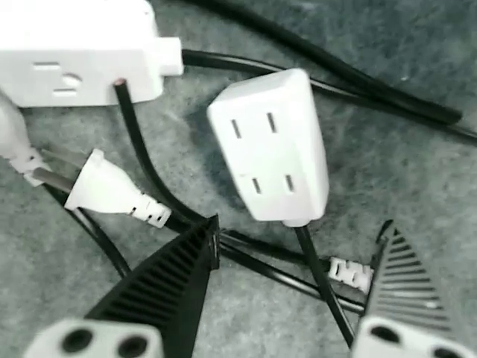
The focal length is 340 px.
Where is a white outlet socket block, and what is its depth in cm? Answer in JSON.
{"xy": [268, 145], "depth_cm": 10.8}
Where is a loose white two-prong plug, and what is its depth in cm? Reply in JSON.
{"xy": [105, 187], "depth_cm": 13.2}
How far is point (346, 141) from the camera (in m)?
0.13
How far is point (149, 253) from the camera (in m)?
0.16
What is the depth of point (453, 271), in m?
0.15
